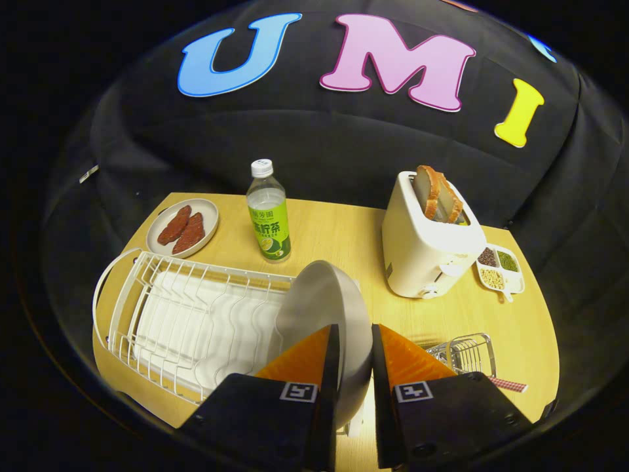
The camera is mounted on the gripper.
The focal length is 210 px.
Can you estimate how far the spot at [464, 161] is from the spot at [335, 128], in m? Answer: About 0.375 metres, straight-line.
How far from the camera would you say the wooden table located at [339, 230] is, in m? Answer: 0.453 metres.
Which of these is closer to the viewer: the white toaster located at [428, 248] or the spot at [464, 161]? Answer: Pretty sure it's the white toaster located at [428, 248].
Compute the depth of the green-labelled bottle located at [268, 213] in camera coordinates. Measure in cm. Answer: 30.1 centimetres or so.
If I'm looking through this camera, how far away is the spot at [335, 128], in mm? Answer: That's 443 millimetres.
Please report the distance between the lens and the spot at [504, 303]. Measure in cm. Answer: Approximately 29.6 centimetres.
